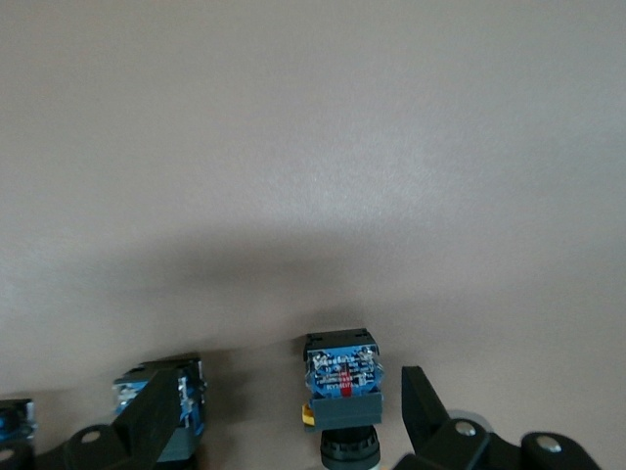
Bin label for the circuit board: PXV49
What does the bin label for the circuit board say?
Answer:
PXV49
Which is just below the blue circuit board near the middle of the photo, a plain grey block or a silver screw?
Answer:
The plain grey block is just below the blue circuit board.
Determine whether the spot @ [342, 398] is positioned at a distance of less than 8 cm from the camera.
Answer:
no
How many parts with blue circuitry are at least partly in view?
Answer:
There are three parts with blue circuitry in view.
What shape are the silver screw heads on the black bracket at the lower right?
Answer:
Round
